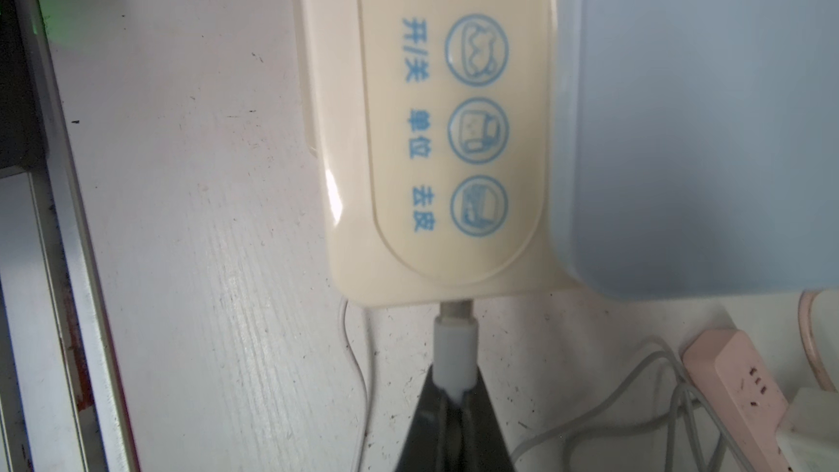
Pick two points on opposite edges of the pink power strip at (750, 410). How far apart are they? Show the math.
Actual size ≈ 4.6 cm
Edges: (727, 426), (781, 392)
Apparent size = √((781 - 727)² + (426 - 392)²) = 64 px
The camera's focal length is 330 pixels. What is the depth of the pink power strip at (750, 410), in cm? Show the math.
Distance = focal length × actual size / apparent size = 330 × 4.6 / 64 = 23.7 cm
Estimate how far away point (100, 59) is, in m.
0.218
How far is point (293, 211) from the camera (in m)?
0.220
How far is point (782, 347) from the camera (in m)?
0.269
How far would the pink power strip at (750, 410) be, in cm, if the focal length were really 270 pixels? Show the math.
Distance = focal length × actual size / apparent size = 270 × 4.6 / 64 = 19.4 cm
